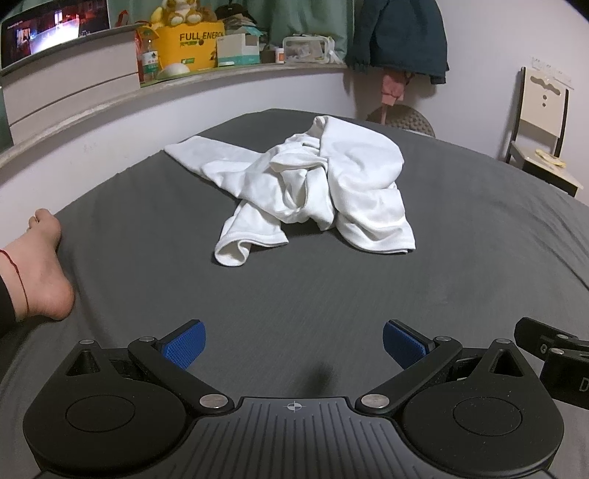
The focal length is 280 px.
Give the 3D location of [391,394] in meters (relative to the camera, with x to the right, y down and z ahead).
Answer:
(0.026, 0.037, 0.065)

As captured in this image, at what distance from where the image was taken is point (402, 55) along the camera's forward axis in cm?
95.9

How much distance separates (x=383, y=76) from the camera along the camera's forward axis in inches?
43.23

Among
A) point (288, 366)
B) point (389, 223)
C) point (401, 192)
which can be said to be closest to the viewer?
point (288, 366)

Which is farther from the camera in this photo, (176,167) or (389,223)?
(176,167)

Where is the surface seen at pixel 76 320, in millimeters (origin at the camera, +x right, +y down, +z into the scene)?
(-213, 62, 203)

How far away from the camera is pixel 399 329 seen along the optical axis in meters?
0.12

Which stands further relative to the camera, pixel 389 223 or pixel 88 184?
pixel 88 184

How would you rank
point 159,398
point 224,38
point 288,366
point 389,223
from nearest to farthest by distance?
1. point 159,398
2. point 288,366
3. point 389,223
4. point 224,38

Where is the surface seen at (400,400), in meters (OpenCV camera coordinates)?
(0.027, 0.037, 0.062)

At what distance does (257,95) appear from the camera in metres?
0.77

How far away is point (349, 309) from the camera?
22.8 centimetres

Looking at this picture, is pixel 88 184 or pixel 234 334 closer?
pixel 234 334

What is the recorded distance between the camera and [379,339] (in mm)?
205

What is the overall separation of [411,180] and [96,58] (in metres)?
0.64

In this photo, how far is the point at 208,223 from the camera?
1.040ft

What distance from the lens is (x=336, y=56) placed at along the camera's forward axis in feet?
3.37

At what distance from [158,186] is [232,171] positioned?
0.401 feet

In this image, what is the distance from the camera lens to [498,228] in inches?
12.86

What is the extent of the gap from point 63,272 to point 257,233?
0.814ft

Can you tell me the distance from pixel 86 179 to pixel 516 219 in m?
0.80

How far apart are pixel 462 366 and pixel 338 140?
0.32m

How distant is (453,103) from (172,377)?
1.78 m
